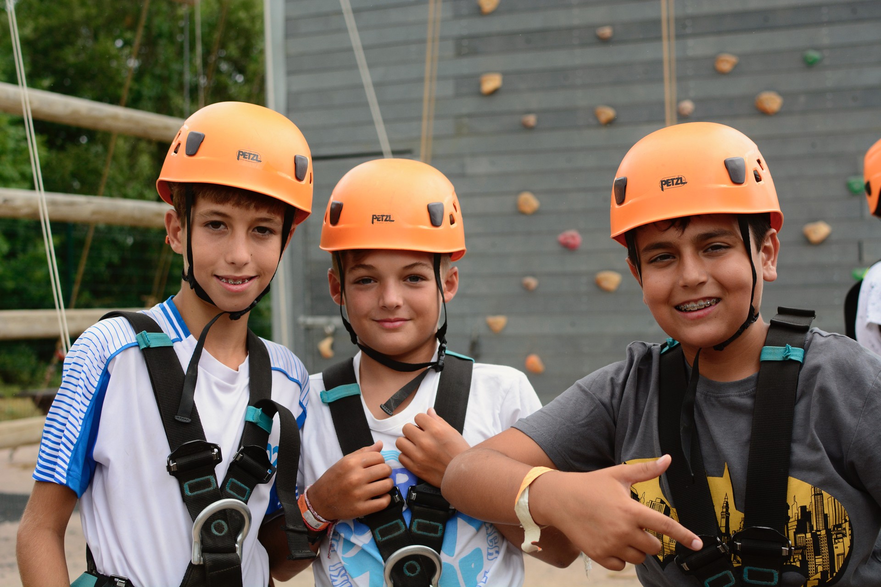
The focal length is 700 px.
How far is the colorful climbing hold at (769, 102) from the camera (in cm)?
652.0
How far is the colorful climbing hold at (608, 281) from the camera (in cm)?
698.8
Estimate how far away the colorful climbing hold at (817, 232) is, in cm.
649.2
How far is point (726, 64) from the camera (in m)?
6.590
